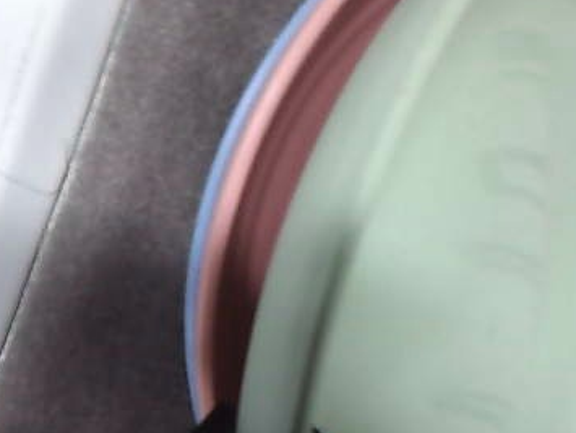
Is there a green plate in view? Yes
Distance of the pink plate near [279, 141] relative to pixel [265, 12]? Roughly 3.7 centimeters
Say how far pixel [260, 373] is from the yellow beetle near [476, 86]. I can't spot any yellow beetle.
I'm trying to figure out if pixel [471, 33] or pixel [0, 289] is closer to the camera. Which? Pixel [471, 33]
